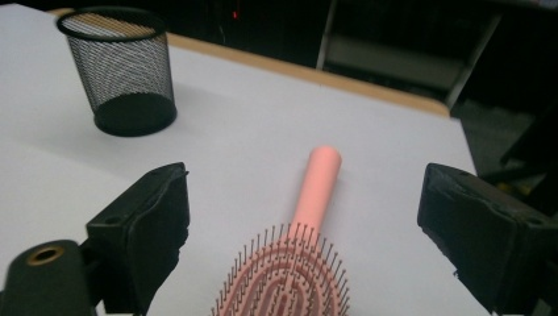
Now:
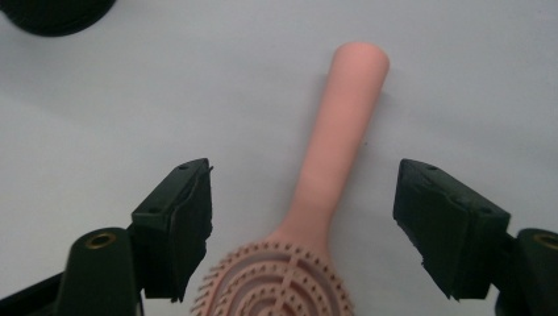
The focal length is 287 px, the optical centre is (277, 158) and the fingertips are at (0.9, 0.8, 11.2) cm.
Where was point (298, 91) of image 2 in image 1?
[287, 175]
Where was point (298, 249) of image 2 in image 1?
[300, 242]
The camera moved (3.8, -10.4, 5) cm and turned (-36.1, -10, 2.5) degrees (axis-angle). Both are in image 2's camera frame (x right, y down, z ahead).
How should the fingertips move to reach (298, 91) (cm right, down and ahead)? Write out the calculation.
Match in image 1: (287, 175)
Lens distortion: small
Without the rotation = (287, 175) rotated by (36.1, 10, -2.5) degrees = (343, -31)
Shift in y = -31 - 91 = -122 px
Pixels from centre = -31 - 158 = -189 px
Depth = (focal length * move down - pixels from centre * move ahead) / shift = (287 * (-10.4) - (-189) * 5) / (-122) = (-2984.8 - (-945)) / (-122) = -2039.8 / (-122) = 16.7 cm
Right of the camera = (x - centre x) * depth / focal length = (298 - 277) * 16.7 / 287 = 1.2 cm
Down from the camera = (y - centre y) * depth / focal length = (91 - 158) * 16.7 / 287 = -3.9 cm
Offset = (right, down, depth) - fingertips = (1.2, -3.9, 16.7) - (0.9, 0.8, 11.2) = (0.3, -4.7, 5.5) cm
Between the fingers? no
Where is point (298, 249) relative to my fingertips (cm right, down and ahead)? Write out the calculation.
Match in image 1: (300, 242)
Lens distortion: small
Without the rotation = (300, 242) rotated by (36.1, 10, -2.5) degrees = (354, 52)
Shift in y = 52 - 249 = -197 px
Pixels from centre = 52 - 158 = -106 px
Depth = (focal length * move down - pixels from centre * move ahead) / shift = (287 * (-10.4) - (-106) * 5) / (-197) = (-2984.8 - (-530)) / (-197) = -2454.8 / (-197) = 12.5 cm
Right of the camera = (x - centre x) * depth / focal length = (298 - 277) * 12.5 / 287 = 0.9 cm
Down from the camera = (y - centre y) * depth / focal length = (249 - 158) * 12.5 / 287 = 4.0 cm
Offset = (right, down, depth) - fingertips = (0.9, 4.0, 12.5) - (0.9, 0.8, 11.2) = (0.0, 3.2, 1.3) cm
Between the fingers? no
